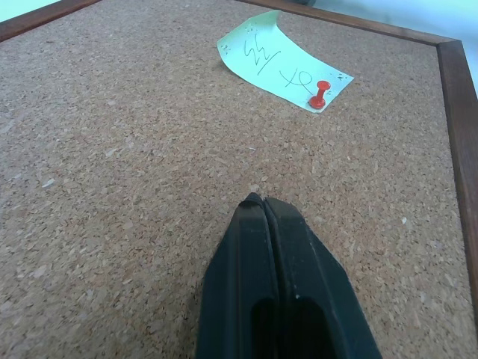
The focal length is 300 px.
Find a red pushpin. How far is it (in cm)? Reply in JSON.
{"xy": [320, 96], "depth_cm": 15.3}
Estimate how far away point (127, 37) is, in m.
0.190
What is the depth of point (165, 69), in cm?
16.8
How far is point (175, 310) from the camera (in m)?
0.083
